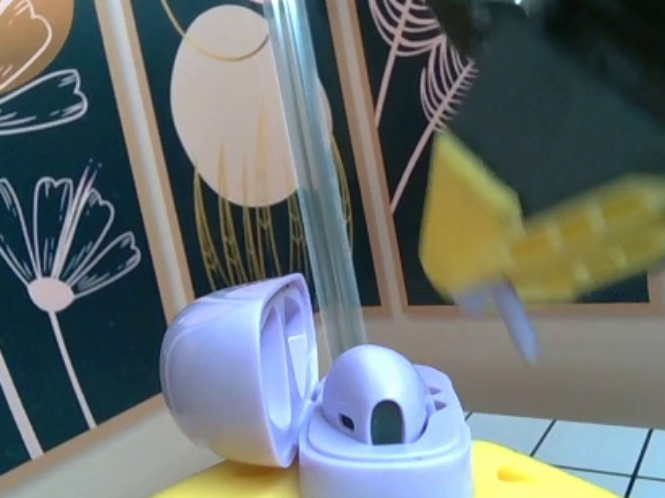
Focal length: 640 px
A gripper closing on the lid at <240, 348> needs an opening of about 2.0 cm.
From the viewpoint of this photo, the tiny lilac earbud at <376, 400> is 7.0 cm away.
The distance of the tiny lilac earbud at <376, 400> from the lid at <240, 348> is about 1.6 cm.
